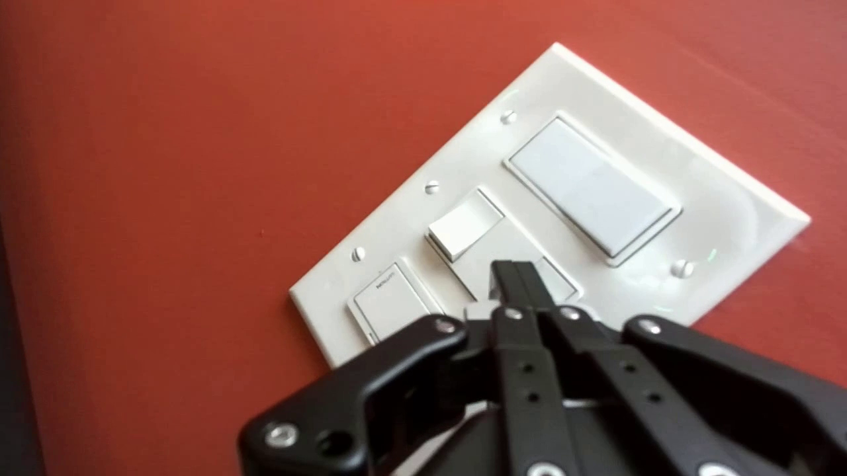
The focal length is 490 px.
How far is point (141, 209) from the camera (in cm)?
28.7
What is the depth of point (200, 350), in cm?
24.0
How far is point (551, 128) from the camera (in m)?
0.202
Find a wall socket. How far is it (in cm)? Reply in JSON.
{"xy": [536, 217], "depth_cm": 19.1}
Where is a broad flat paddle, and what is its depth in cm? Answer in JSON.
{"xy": [593, 188], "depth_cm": 18.6}
